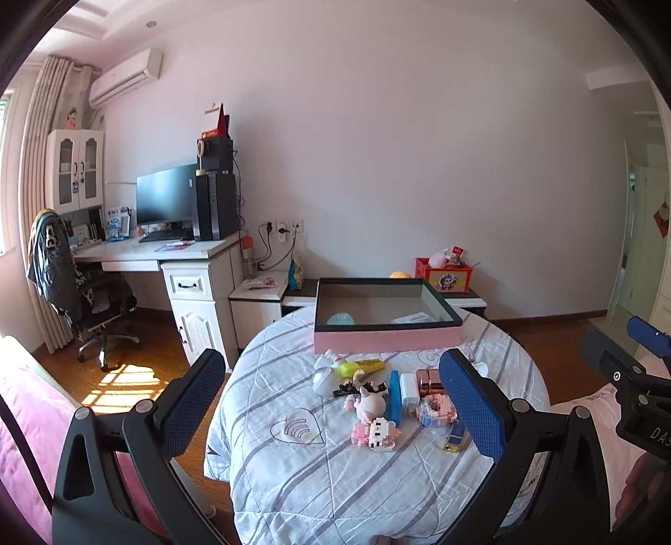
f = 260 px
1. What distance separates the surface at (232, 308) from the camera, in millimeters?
That's 1369 mm.
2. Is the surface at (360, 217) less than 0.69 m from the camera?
No.
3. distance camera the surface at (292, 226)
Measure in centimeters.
The camera is 159.4 cm from the surface at (292, 226).
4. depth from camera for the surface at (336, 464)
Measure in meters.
0.236 m.
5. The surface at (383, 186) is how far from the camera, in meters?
About 1.503 m.
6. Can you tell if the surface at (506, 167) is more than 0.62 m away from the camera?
Yes.
